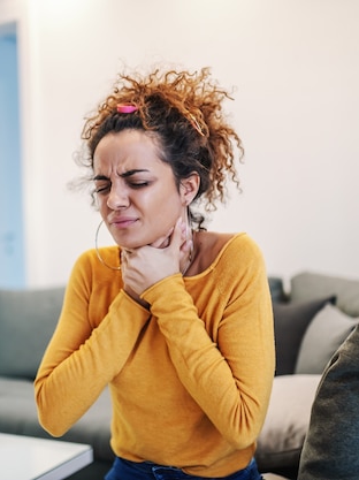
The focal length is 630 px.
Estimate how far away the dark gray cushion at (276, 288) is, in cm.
269.5
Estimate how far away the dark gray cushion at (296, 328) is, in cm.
220.5
